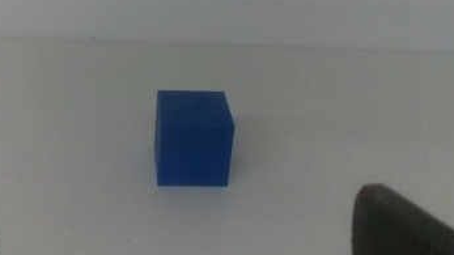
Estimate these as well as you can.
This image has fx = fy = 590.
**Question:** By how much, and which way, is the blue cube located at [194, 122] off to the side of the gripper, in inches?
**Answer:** 0.8 inches to the right

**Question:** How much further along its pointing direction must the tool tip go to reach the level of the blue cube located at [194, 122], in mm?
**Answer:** 255 millimeters

